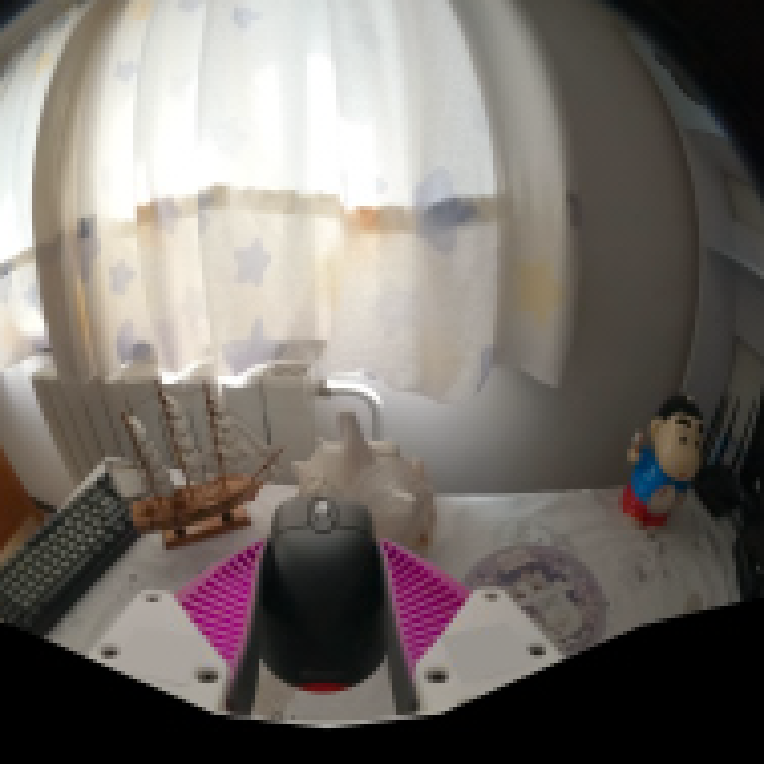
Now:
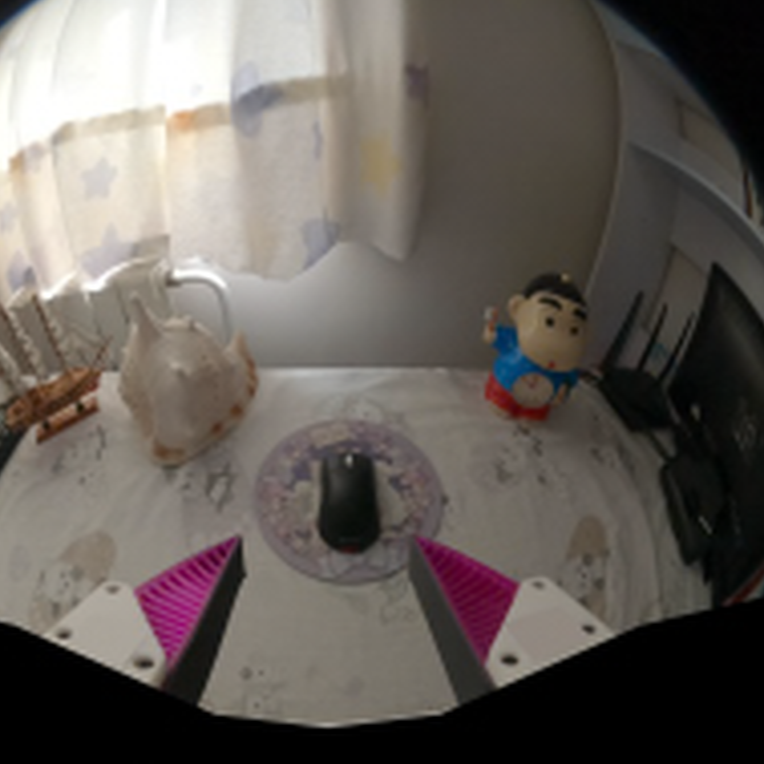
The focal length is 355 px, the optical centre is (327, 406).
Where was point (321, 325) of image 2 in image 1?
[464, 448]
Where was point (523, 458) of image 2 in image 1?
[653, 559]
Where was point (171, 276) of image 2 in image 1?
[325, 386]
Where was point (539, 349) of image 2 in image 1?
[673, 464]
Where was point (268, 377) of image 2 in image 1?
[445, 504]
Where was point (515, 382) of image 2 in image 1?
[651, 495]
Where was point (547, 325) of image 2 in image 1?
[681, 442]
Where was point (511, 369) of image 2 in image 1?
[647, 484]
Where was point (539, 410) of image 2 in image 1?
[662, 516]
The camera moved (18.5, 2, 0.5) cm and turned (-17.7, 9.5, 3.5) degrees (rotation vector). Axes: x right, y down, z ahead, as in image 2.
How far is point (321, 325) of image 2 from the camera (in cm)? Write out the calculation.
Match in image 1: (464, 448)
Lens distortion: too large to triangulate
Estimated depth: about 74.9 cm
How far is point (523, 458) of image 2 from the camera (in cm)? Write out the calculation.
Match in image 1: (653, 559)
Lens distortion: too large to triangulate
Estimated depth: about 45.2 cm
